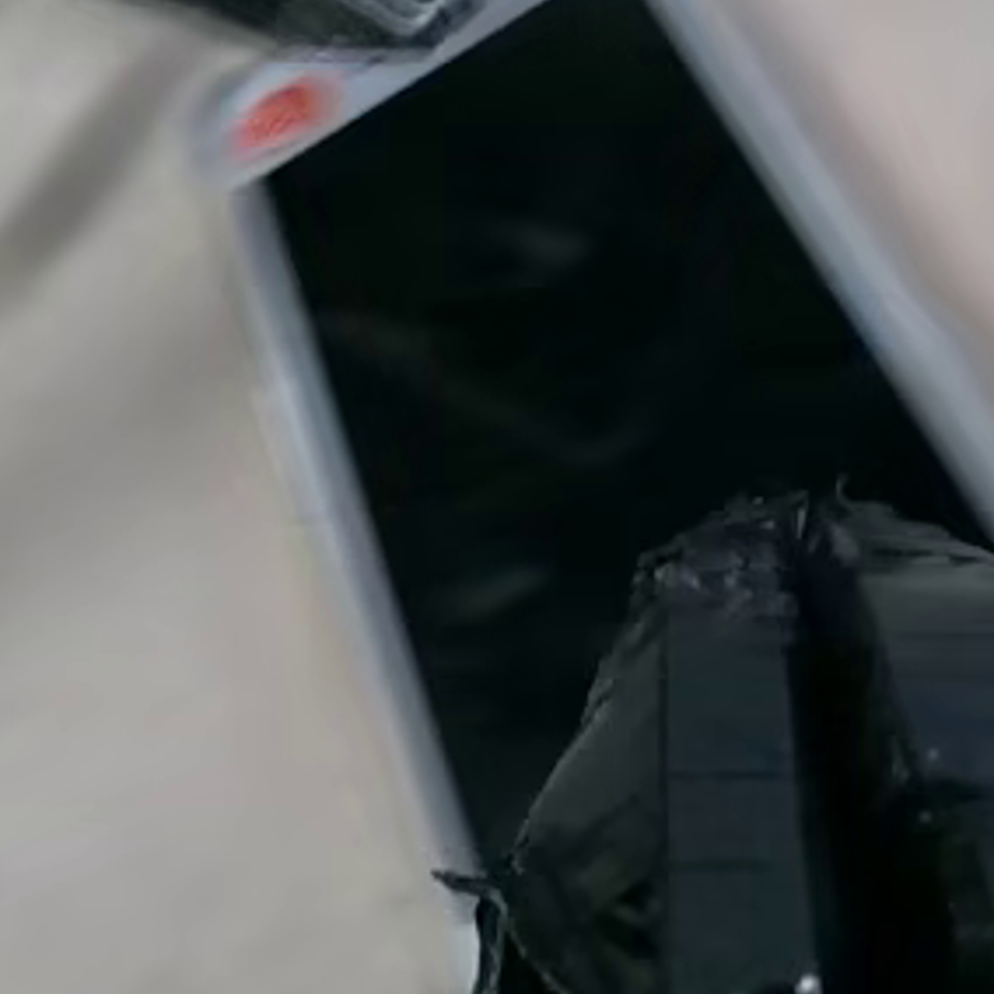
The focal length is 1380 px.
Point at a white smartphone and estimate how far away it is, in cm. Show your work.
Location: (523, 348)
Edge pixels: (353, 602), (909, 284)
Size in pixels = sqrt((909 - 353)^2 + (602 - 284)^2) = 641 px
Physical size: about 5.9 cm
Distance = focal length * physical size / size in pixels = 1380 * 5.9 / 641 = 12.7 cm
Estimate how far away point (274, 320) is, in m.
0.147
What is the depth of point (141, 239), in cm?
15.9
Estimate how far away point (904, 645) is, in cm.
7.0
